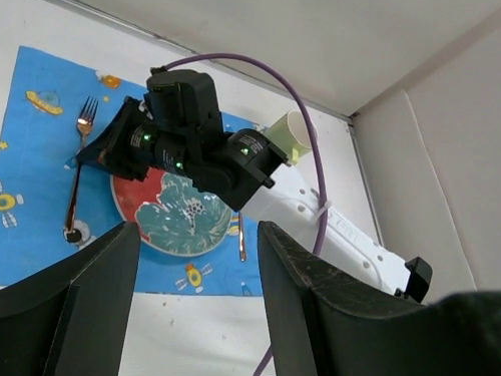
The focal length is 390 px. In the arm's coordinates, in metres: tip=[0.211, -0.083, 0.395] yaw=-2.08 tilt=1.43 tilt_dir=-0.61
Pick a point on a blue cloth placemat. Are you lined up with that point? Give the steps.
Blue cloth placemat: pixel (22, 235)
Spot straight below the gripper: (18, 343)
Error right in the image ≈ -0.023 m
Error up in the image ≈ 0.125 m
Image right, in the arm's axes = (cos(yaw), sin(yaw)) = (cos(-2.08), sin(-2.08)) = (-0.487, -0.873)
Image up, in the arm's axes = (-sin(yaw), cos(yaw)) = (0.873, -0.487)
Move = error right · image right + error up · image up = -0.023 · (-0.487, -0.873) + 0.125 · (0.873, -0.487) = (0.120, -0.041) m
Goal = tip + move = (0.211, -0.083) + (0.120, -0.041) = (0.331, -0.124) m
Length of the move = √(0.120² + (-0.041)²) = 0.127 m
Lined up (within 0.02 m)? 0.127 ≥ 0.02, so no
